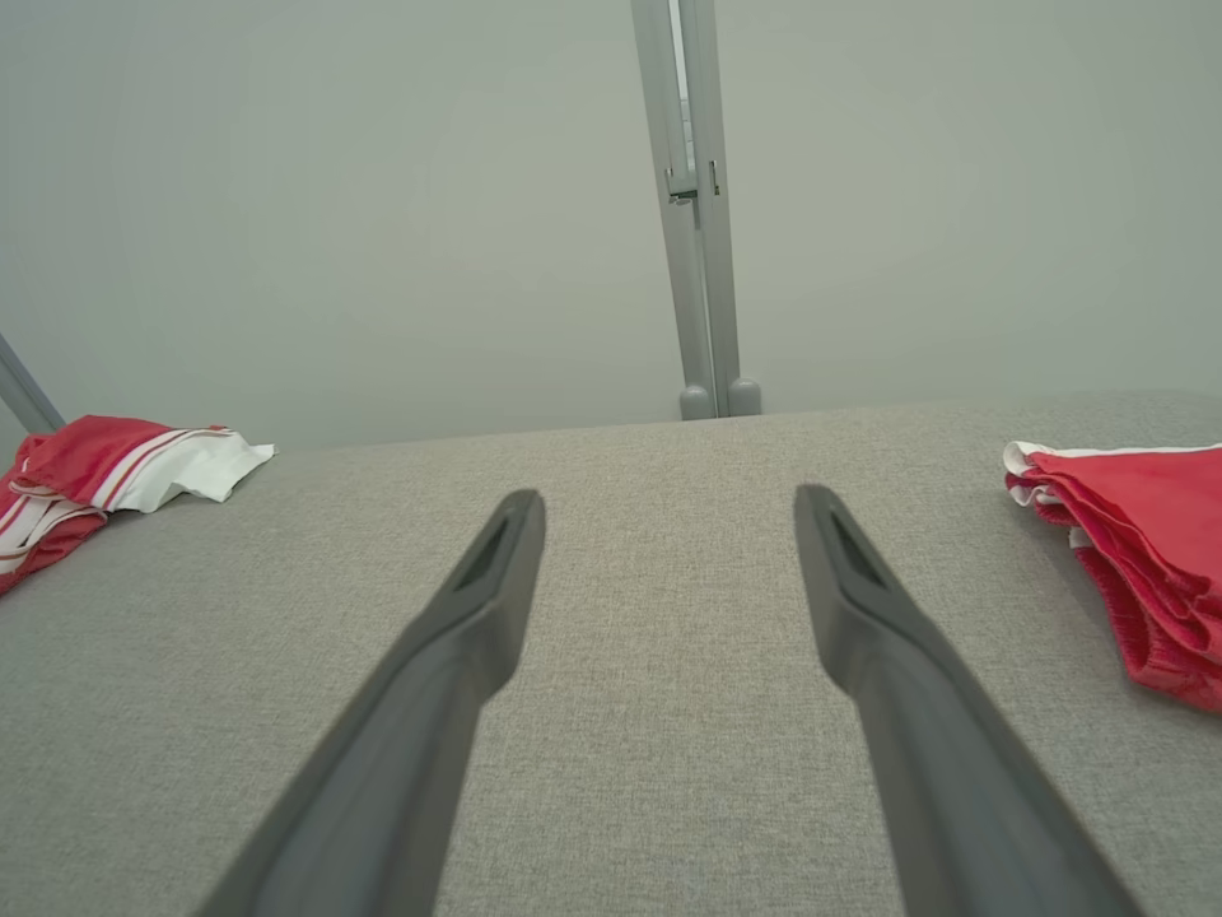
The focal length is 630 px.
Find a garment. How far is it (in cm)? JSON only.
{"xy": [68, 497], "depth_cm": 44.4}
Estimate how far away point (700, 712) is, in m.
0.26
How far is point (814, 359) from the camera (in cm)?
73.0
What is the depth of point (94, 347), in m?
0.80
